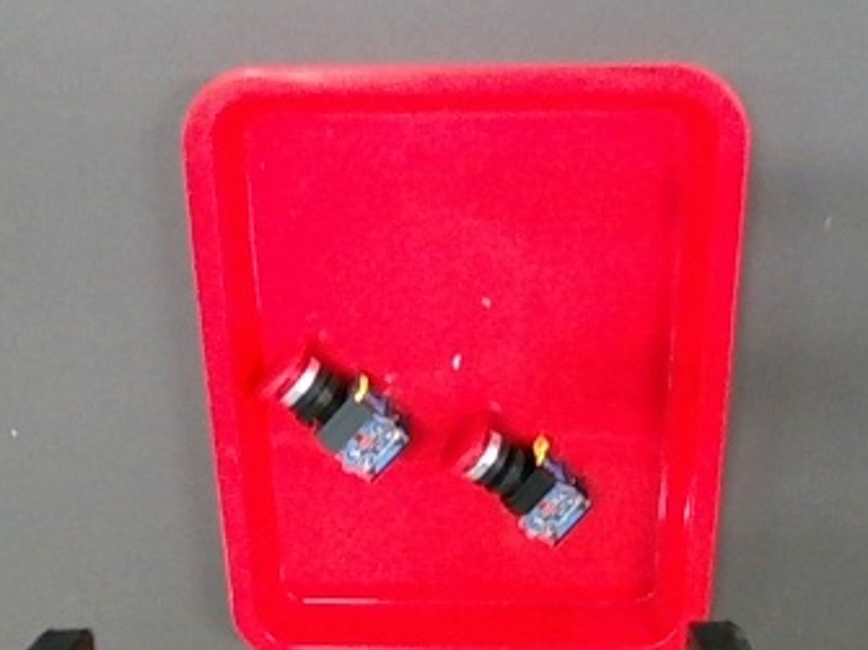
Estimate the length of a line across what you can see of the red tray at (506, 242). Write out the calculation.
Real size ≈ 26.7 cm
Edge pixels: (208, 365), (729, 365)
Apparent size = 729 - 208 = 521 px
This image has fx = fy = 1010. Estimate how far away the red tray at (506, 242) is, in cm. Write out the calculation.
Depth = focal length * real size / apparent size = 1010 * 26.7 / 521 = 51.8 cm
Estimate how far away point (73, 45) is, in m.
0.49
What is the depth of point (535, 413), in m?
0.55
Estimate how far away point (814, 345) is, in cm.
53.2
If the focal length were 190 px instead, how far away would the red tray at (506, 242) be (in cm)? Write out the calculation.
Depth = focal length * real size / apparent size = 190 * 26.7 / 521 = 9.7 cm
